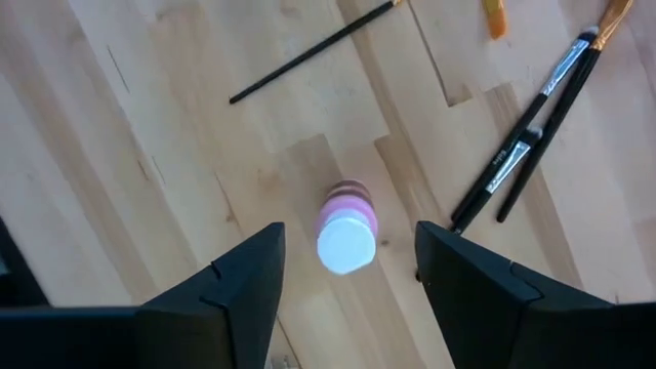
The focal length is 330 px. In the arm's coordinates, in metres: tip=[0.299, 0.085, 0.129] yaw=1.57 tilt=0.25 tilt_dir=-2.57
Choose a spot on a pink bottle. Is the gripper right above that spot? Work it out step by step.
Pink bottle: pixel (346, 231)
Going straight down, the gripper lands at: (364, 201)
Error right in the image ≈ -0.007 m
Error up in the image ≈ -0.009 m
Image right, in the arm's axes = (cos(yaw), sin(yaw)) = (cos(1.57), sin(1.57)) = (0.001, 1.000)
Image up, in the arm's axes = (-sin(yaw), cos(yaw)) = (-1.000, 0.001)
Move = error right × image right + error up × image up = -0.007 × (0.001, 1.000) + (-0.009) × (-1.000, 0.001) = (0.009, -0.007) m
New position = tip + move = (0.299, 0.085) + (0.009, -0.007) = (0.308, 0.078) m
Distance to move = √(0.009² + (-0.007)²) = 0.011 m
Lined up (within 0.02 m)? 0.011 < 0.02, so yes
